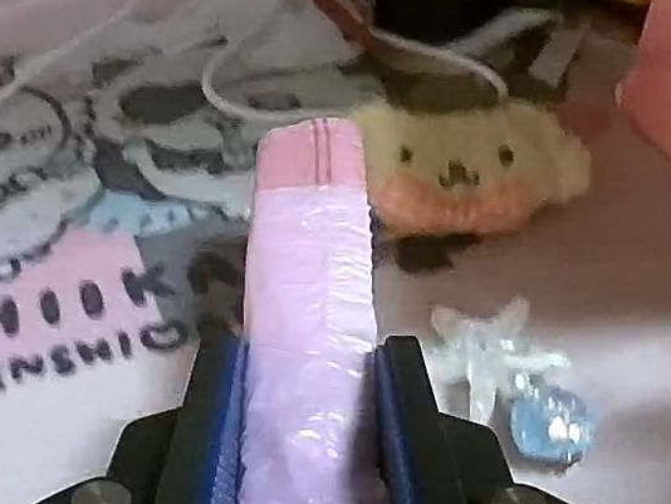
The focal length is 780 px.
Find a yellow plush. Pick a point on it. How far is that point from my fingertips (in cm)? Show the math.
Where the fingertips would meet: at (293, 363), depth ≈ 13.1 cm
Yellow plush: at (474, 169), depth ≈ 19.4 cm
Forward = object depth − fingertip depth = 19.4 − 13.1 = 6.3 cm
Right of the fingertips ≈ 4.6 cm
Down from the fingertips ≈ -3.3 cm
Straight-line distance = √(forward² + right² + down²) = √(6.3² + 4.6² + (-3.3)²) = 8.5 cm
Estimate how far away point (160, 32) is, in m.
0.284
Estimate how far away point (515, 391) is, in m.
0.157
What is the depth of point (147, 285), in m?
0.187
